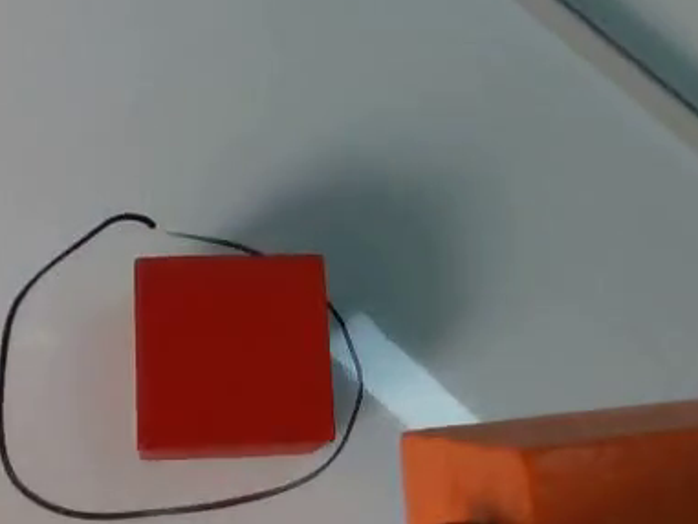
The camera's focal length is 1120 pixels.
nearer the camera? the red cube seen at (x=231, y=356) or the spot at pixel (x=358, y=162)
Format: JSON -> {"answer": "red cube seen at (x=231, y=356)"}
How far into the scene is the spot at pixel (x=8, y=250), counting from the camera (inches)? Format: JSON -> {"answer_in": 13.3}
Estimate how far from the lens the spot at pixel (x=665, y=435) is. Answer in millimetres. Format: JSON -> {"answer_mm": 112}
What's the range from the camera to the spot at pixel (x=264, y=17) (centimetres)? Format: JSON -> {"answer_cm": 37.1}
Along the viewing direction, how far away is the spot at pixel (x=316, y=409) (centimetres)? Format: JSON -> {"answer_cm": 27.4}
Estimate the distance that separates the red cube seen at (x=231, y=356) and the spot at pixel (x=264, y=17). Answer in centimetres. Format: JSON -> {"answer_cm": 14.1}
